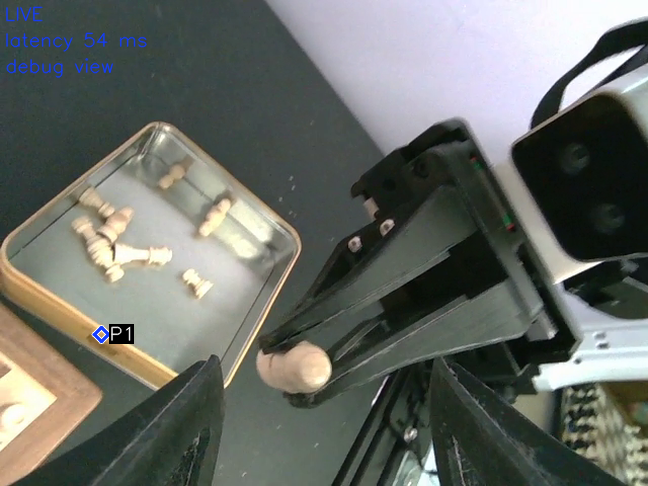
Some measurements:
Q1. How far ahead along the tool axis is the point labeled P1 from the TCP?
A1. 0.142 meters.

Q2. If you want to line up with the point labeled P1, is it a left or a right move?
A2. Left.

